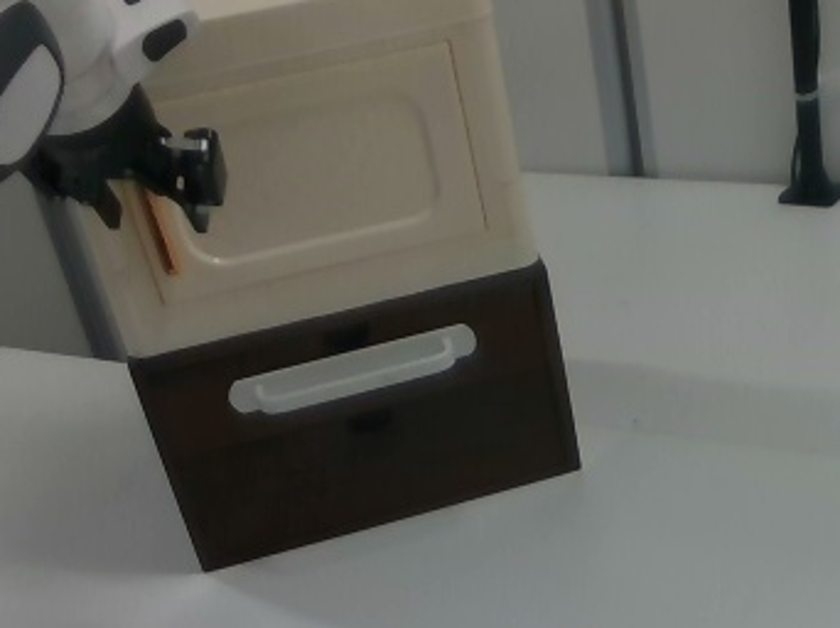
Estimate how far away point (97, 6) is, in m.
0.893
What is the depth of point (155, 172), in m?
1.036
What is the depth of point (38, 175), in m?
1.043
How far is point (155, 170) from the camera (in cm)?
103.3
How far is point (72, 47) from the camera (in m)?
0.879
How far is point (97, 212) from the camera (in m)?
1.091
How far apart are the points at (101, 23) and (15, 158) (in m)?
0.116
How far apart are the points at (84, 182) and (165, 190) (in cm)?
5.5
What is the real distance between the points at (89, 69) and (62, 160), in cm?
10.4
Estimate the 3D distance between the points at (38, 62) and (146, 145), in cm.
17.4
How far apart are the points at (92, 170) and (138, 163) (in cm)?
4.4
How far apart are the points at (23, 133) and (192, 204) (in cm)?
24.1
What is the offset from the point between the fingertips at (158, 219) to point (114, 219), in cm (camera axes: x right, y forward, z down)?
-3.0, -0.8, 0.1
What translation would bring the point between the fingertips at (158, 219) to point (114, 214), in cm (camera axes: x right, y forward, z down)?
-3.0, -0.8, -0.2
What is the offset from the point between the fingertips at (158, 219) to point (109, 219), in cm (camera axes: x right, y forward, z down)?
-3.1, -1.7, 0.3
